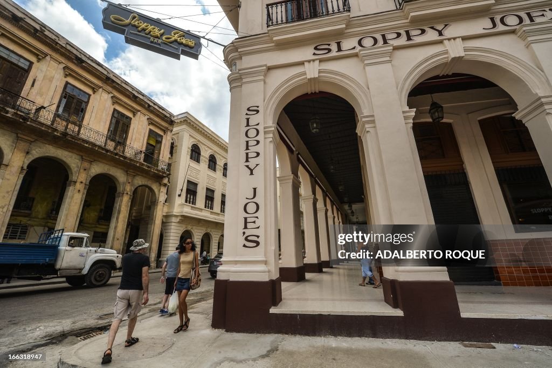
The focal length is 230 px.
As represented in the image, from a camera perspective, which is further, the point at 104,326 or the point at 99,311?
the point at 99,311

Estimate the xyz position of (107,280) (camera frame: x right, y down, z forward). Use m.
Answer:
(-7.20, 4.12, 9.89)

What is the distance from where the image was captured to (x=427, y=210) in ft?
13.0

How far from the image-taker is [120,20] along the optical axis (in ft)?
17.0

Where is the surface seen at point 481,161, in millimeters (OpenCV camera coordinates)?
(5484, -597, 6191)

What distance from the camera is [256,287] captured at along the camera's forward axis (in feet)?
13.0

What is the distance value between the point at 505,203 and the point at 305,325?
589cm

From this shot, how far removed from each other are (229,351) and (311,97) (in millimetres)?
5649

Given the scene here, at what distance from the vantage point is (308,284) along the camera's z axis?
6820mm

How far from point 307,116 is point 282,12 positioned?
117 inches

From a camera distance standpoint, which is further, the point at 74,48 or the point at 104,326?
the point at 74,48

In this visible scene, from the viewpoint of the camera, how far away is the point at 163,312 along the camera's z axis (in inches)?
205

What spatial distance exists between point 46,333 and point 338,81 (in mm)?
7519

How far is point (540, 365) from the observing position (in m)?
2.58

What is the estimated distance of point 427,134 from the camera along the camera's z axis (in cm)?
708

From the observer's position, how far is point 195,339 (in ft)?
11.7

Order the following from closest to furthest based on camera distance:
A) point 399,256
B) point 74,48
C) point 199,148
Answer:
point 399,256
point 74,48
point 199,148

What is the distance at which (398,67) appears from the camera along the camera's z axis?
490 cm

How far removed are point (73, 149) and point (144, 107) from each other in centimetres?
643

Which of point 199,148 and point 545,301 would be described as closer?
point 545,301

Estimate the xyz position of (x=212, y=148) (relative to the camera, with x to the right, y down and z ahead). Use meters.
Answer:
(-6.64, -3.73, 24.12)

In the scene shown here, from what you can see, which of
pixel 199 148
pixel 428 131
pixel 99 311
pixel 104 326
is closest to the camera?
pixel 104 326

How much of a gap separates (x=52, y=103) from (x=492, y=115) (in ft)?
63.7
